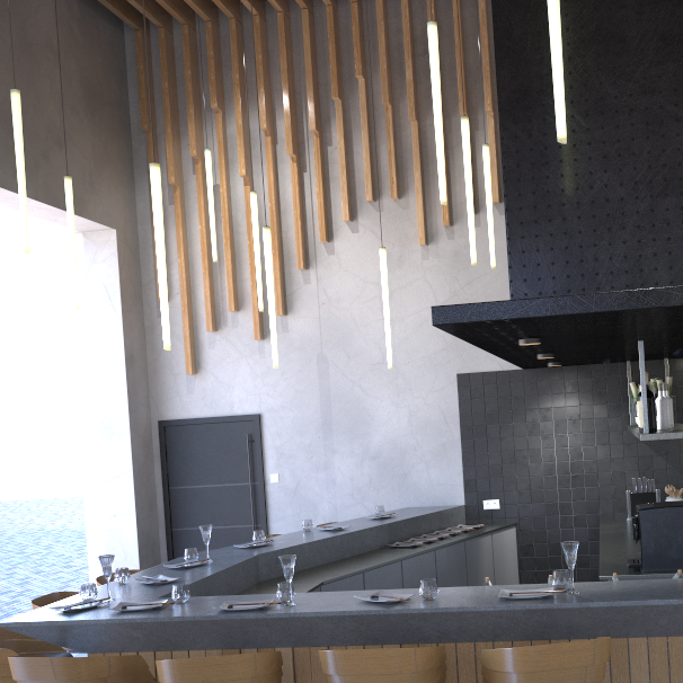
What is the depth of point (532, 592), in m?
4.418
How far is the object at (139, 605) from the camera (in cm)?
476.2
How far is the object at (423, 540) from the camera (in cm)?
804.2
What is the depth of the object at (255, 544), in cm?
700.5
